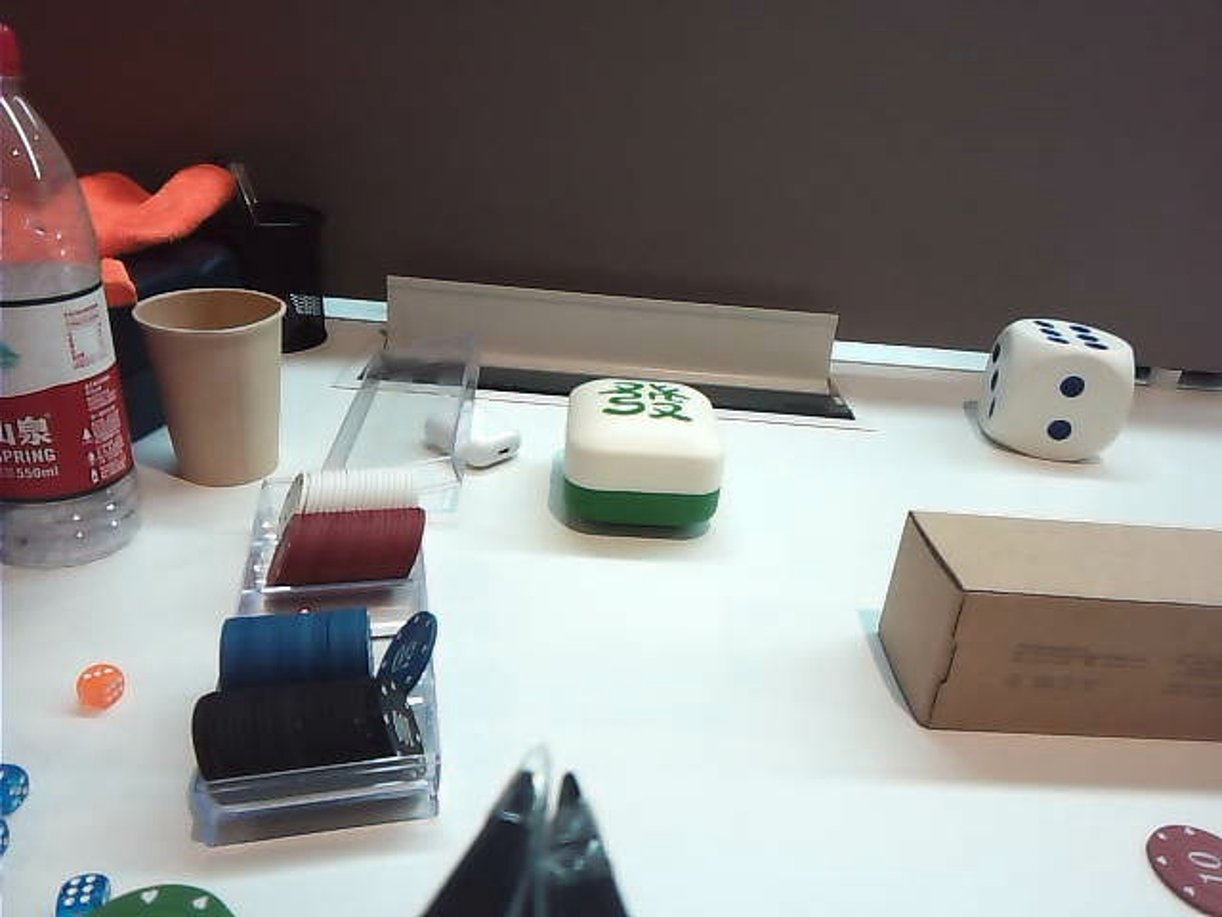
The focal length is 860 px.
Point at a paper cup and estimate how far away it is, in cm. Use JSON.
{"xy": [212, 383], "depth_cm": 45.2}
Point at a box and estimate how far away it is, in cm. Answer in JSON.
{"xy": [1070, 619], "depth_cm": 33.8}
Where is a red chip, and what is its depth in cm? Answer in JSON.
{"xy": [1194, 866], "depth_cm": 30.3}
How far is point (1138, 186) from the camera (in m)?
0.70
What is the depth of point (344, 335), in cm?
72.9
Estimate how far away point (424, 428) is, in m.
0.55
